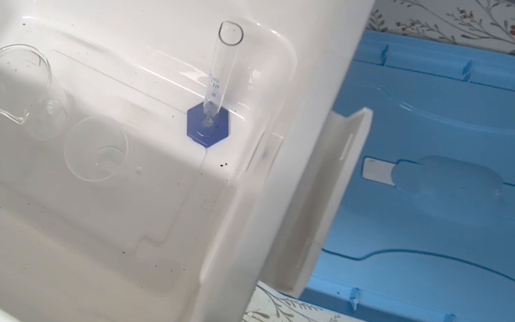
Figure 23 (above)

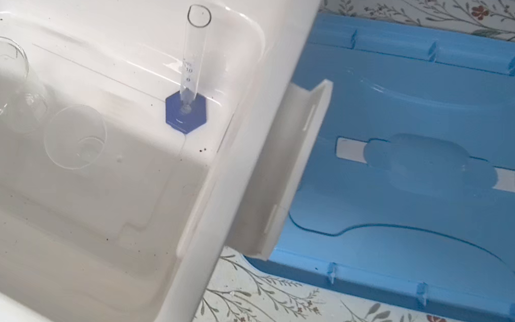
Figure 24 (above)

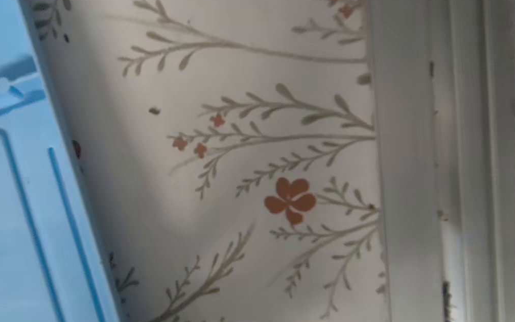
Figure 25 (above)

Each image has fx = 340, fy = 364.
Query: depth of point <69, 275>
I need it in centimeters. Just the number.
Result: 8.9
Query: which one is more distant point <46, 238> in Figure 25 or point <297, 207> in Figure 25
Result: point <297, 207> in Figure 25
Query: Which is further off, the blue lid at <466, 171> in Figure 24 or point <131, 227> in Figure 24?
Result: blue lid at <466, 171> in Figure 24
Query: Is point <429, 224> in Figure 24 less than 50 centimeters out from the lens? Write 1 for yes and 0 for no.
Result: 1
